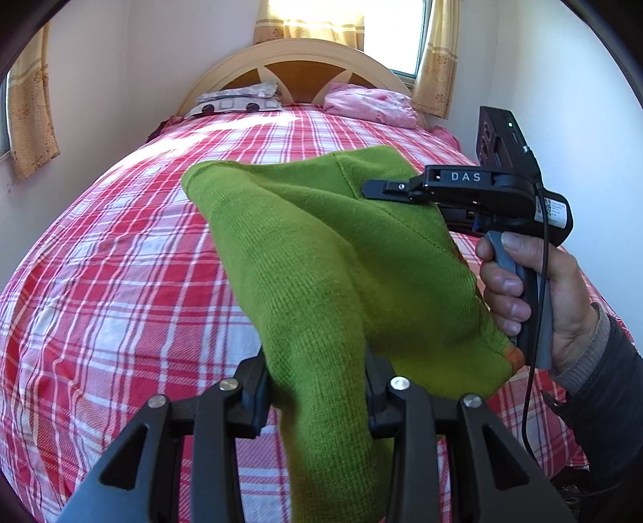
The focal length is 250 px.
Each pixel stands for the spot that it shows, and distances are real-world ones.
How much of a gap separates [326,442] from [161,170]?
0.69 m

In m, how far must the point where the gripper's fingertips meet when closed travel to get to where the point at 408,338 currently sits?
0.06

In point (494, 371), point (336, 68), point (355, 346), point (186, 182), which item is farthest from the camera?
point (336, 68)

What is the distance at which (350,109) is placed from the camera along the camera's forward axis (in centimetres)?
118.1

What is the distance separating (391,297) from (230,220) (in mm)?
107

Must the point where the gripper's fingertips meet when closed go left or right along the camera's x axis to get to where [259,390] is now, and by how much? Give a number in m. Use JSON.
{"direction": "left", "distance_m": 0.019}

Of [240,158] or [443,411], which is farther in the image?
[240,158]

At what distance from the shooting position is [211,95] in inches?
44.69

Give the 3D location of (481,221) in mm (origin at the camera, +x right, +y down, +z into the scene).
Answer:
(131, -41, 157)

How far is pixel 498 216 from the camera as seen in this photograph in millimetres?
139

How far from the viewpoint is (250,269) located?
0.11 metres

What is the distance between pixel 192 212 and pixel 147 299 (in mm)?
195

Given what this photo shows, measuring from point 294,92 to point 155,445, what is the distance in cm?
192.9

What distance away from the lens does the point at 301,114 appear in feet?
3.78

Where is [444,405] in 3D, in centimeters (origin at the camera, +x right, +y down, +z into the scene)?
(4.5, 4.6, 6.8)

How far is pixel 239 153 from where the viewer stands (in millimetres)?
587

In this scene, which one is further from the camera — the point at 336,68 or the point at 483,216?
the point at 336,68

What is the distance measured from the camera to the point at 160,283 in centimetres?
26.3

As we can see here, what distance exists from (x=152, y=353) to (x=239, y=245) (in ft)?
0.55

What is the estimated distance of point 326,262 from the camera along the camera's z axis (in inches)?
4.20

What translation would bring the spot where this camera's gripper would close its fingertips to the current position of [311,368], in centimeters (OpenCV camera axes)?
(-0.1, -0.2, -4.8)

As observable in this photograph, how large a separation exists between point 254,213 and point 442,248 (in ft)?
0.41

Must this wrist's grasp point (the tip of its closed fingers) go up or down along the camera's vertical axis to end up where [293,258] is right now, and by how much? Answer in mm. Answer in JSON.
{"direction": "up", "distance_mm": 42}

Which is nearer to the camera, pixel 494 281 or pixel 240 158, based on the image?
pixel 494 281

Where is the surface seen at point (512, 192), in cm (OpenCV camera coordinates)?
(12.0, -5.0, 10.6)

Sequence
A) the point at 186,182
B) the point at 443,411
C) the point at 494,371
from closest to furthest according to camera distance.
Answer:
the point at 443,411 < the point at 494,371 < the point at 186,182

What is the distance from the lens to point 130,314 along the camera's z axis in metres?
0.22
